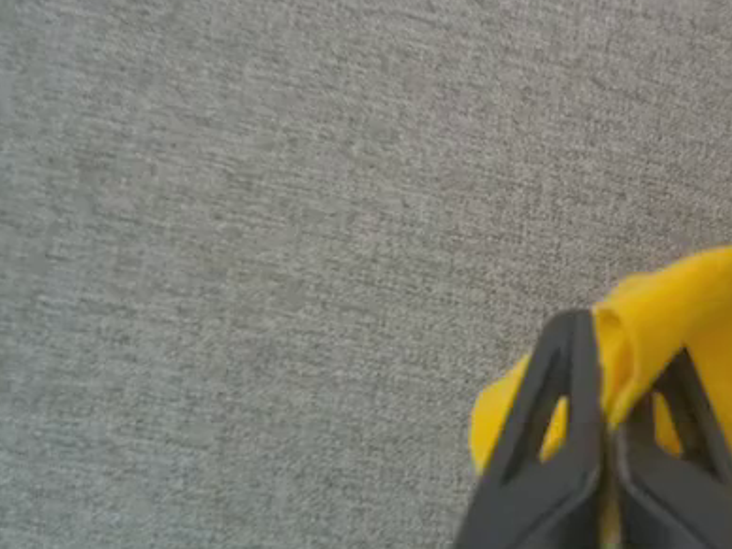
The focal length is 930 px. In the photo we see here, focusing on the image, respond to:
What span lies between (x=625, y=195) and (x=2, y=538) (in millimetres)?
120

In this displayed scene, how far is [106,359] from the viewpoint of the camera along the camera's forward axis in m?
0.178

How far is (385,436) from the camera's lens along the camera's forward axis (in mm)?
175

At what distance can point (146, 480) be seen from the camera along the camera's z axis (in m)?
0.174

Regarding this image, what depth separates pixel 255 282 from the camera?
0.589 feet

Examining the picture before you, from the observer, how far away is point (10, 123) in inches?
7.30

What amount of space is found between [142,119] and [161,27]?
1.8 centimetres

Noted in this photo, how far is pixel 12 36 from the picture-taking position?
0.617ft

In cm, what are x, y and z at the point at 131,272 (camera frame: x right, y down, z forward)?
(-3.9, -0.1, 18.0)

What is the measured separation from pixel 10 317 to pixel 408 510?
74 millimetres

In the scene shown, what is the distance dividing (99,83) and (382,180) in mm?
53

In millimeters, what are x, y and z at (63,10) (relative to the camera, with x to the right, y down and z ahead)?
(-54, -49, 189)

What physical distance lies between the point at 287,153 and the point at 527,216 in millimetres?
46

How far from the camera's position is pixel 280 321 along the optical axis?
179mm

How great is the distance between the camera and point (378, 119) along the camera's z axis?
0.603ft

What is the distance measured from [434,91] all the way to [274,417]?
6.7 centimetres

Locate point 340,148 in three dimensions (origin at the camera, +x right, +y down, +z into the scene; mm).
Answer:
(-5, -24, 183)

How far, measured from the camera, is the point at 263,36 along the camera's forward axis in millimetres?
187
